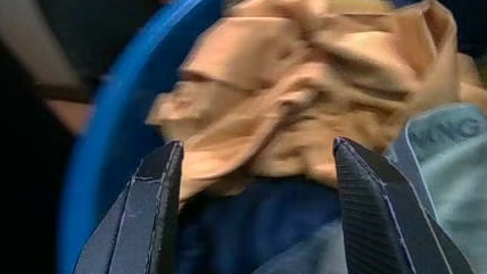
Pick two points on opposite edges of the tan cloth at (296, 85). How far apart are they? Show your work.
Physical span ≈ 15.6 cm
Opposite edges: (164, 134), (455, 27)
Apparent span = sqrt((455 - 164)^2 + (134 - 27)^2) = 310 px
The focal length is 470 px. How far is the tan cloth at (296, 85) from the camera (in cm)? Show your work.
Depth = focal length * physical span / apparent span = 470 * 15.6 / 310 = 23.7 cm
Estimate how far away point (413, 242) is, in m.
0.074
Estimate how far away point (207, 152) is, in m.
0.239
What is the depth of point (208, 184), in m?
0.226
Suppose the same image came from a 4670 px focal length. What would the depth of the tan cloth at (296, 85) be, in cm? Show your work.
Depth = focal length * physical span / apparent span = 4670 * 15.6 / 310 = 235.0 cm
